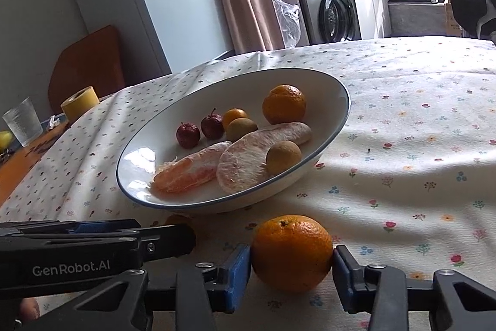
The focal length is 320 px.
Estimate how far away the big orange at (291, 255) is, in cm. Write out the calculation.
True span ≈ 3.5 cm
Endpoints: (291, 215), (291, 293)
Span in pixels = 293 - 215 = 78 px
Depth = focal length * true span / span in pixels = 320 * 3.5 / 78 = 14.4 cm
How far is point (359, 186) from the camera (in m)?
0.215
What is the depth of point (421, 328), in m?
0.127
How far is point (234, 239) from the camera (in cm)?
20.5
